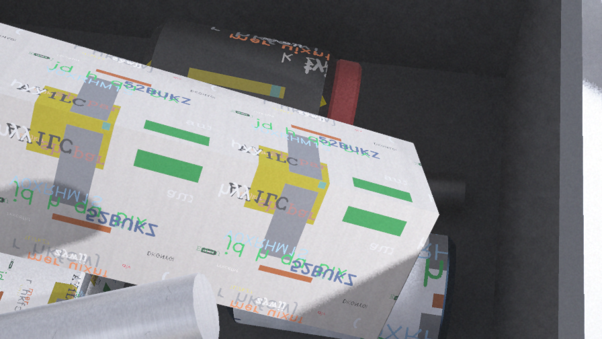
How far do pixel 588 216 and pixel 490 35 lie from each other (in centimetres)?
13.5

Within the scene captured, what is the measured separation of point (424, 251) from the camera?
0.428 meters

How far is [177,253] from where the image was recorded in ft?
1.116

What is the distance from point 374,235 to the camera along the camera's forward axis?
0.340m

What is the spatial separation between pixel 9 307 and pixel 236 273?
146mm

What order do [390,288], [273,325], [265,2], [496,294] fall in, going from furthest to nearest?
[265,2]
[496,294]
[273,325]
[390,288]

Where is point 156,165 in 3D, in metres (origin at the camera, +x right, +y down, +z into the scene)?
(-0.058, -0.002, 0.319)

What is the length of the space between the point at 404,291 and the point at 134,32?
0.990 feet

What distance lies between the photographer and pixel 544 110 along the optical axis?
1.273 feet

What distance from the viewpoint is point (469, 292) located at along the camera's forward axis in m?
0.483

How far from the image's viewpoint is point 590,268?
491mm

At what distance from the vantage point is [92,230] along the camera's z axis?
0.333 metres

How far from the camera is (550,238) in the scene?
1.095ft

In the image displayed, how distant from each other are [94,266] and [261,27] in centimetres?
27.1

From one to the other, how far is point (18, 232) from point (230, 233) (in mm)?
88

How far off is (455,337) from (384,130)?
0.152 metres

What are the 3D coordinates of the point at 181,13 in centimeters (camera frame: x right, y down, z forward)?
(-8.6, -11.1, 56.5)

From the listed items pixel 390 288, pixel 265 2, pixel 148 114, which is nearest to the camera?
pixel 148 114

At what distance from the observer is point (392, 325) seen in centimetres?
42.3

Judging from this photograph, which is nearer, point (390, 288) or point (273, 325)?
point (390, 288)

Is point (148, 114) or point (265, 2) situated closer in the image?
point (148, 114)

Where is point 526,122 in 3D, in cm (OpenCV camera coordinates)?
(12.5, -2.6, 44.1)

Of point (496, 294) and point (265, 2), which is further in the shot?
point (265, 2)
